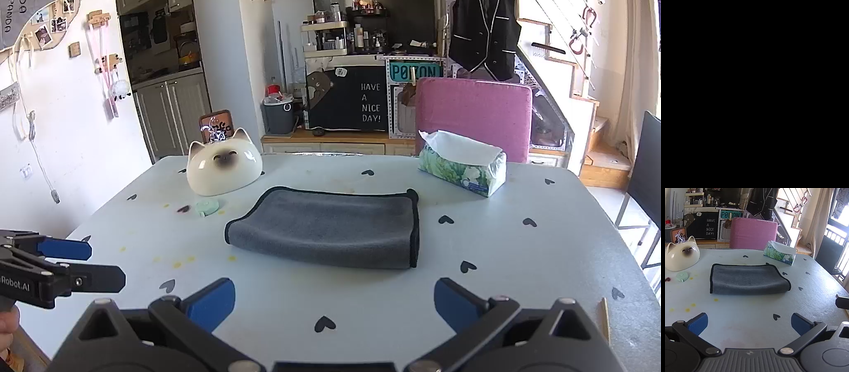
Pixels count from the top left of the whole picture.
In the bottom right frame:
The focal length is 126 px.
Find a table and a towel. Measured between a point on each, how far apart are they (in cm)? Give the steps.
Table: at (750, 310), depth ≈ 38.3 cm
Towel: at (748, 280), depth ≈ 48.8 cm
Gap across the image ≈ 9.7 cm
Depth gap = 48.8 - 38.3 = 10.5 cm
Distance = √(gap across the image² + depth gap²) = √(9.7² + 10.5²) = 14.3 cm
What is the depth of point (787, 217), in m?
2.006
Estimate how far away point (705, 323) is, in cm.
12.9
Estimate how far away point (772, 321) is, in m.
0.362
